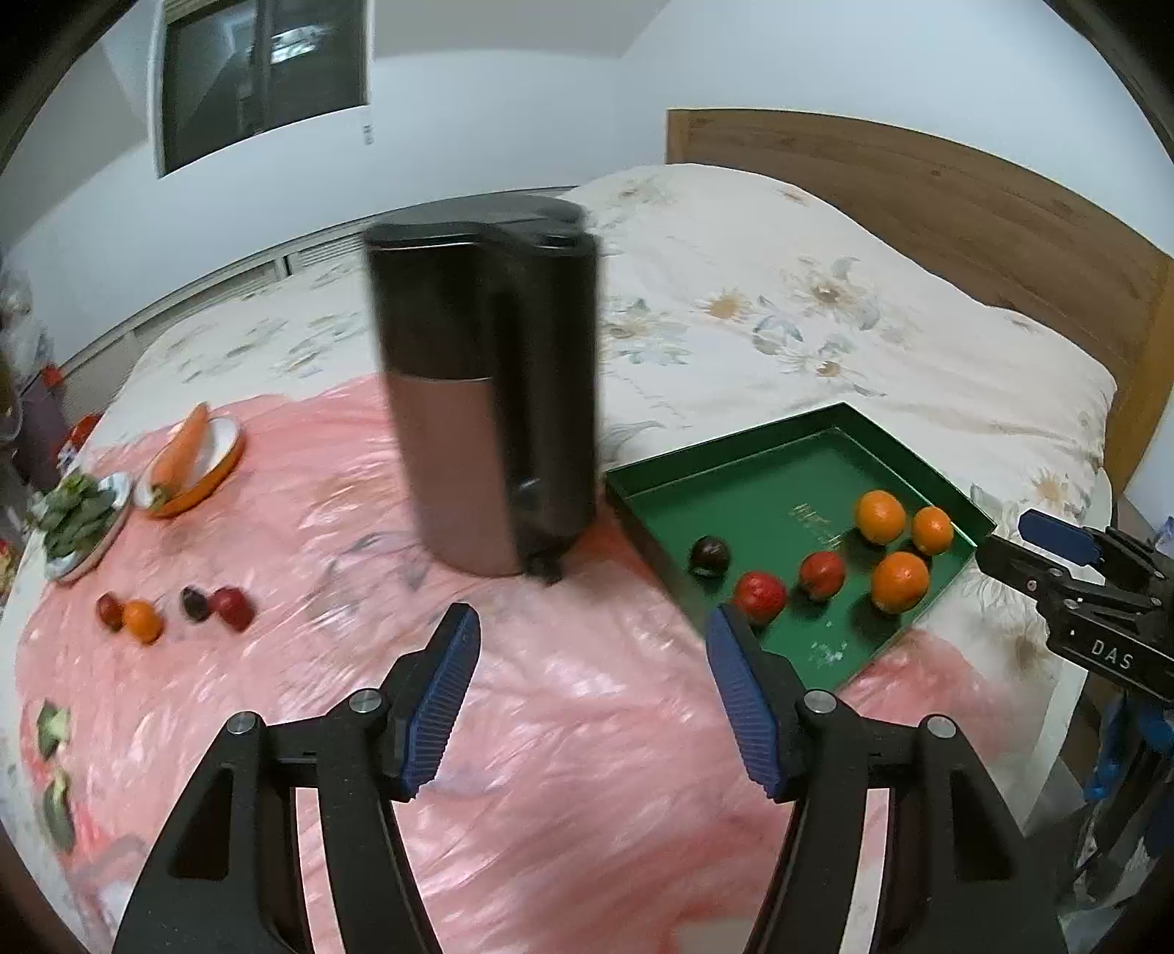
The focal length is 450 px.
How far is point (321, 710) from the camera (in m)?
0.210
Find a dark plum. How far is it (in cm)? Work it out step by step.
Position in the image: (709, 555)
Edge pixels: (709, 535), (709, 580)
Size in the image = 580 - 535 = 45 px
True size ~ 3.0 cm
Distance = focal length * true size / size in the image = 450 * 3.0 / 45 = 30.0 cm
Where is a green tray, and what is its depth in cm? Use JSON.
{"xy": [740, 459], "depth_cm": 39.7}
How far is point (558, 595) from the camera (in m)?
0.293
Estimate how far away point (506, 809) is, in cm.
17.7
